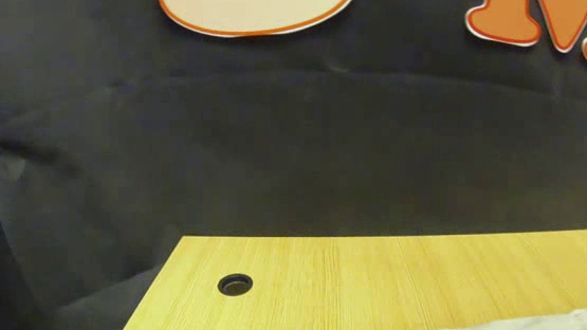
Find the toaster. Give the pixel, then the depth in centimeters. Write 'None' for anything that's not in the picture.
None
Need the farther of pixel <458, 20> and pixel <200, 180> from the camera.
pixel <200, 180>
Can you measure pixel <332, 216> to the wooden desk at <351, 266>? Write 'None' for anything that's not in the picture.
about 10.1 cm
